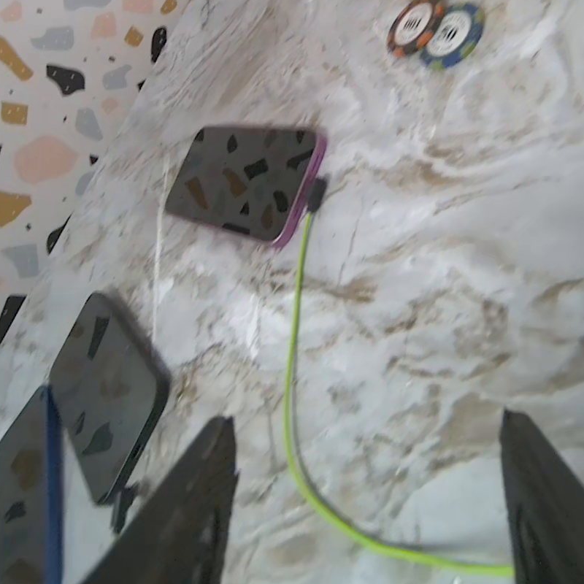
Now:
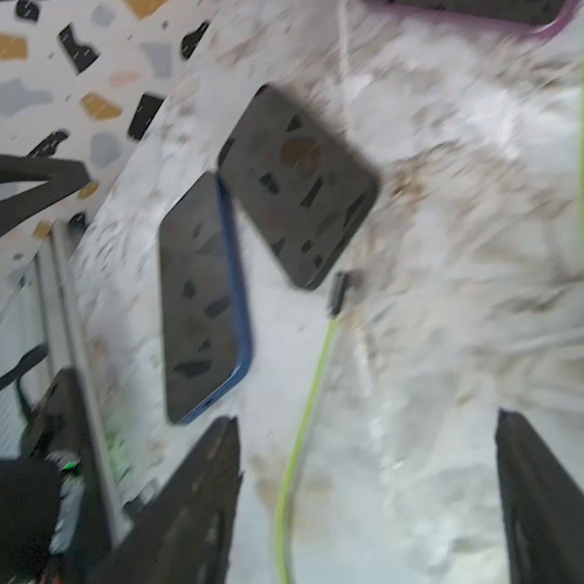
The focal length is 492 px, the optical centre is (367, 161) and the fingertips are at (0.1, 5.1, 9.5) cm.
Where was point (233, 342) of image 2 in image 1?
[41, 571]
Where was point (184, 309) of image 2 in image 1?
[3, 543]
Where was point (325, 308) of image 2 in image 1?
[112, 524]
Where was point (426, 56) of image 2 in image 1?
[209, 262]
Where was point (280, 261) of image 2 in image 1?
[86, 477]
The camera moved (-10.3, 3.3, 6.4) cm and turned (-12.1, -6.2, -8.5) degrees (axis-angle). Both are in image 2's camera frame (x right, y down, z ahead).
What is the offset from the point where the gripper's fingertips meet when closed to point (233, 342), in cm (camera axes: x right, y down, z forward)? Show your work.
In image 1: (41, 571)
Lens distortion: small
Without the rotation = (41, 571) rotated by (12.1, 6.2, 8.5) degrees = (107, 364)
Shift in x = 107 - 233 = -126 px
Pixels from centre = 107 - 367 = -260 px
Depth = (focal length * move right - pixels from centre * move ahead) / shift = (492 * (-10.3) - (-260) * 6.4) / (-126) = (-5067.6 - (-1664)) / (-126) = -3403.6 / (-126) = 27.0 cm
Right of the camera: about -7.4 cm
Down from the camera: about 9.3 cm
Offset = (right, down, depth) - fingertips = (-7.4, 9.3, 27.0) - (0.1, 5.1, 9.5) = (-7.5, 4.2, 17.5) cm
Between the fingers? no
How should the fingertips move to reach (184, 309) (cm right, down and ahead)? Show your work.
In image 1: (3, 543)
Lens distortion: small
Without the rotation = (3, 543) rotated by (12.1, 6.2, 8.5) degrees = (78, 338)
Shift in x = 78 - 184 = -106 px
Pixels from centre = 78 - 367 = -289 px
Depth = (focal length * move right - pixels from centre * move ahead) / shift = (492 * (-10.3) - (-289) * 6.4) / (-106) = (-5067.6 - (-1849.6)) / (-106) = -3218 / (-106) = 30.4 cm
Right of the camera: about -11.3 cm
Down from the camera: about 8.6 cm
Offset = (right, down, depth) - fingertips = (-11.3, 8.6, 30.4) - (0.1, 5.1, 9.5) = (-11.4, 3.5, 20.9) cm
Between the fingers? no
